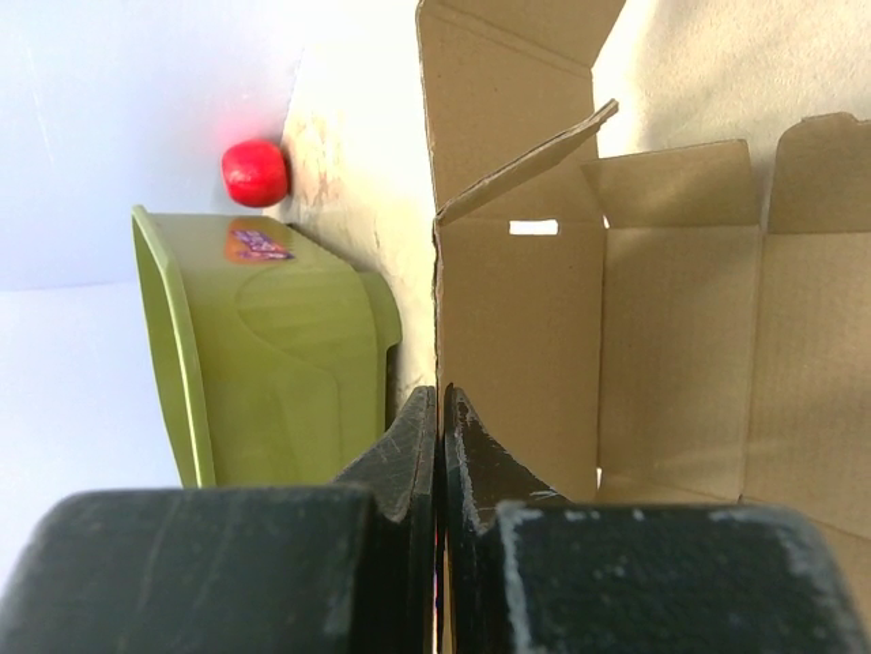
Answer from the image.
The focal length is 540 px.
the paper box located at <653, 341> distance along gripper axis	5.6cm
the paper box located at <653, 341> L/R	Right
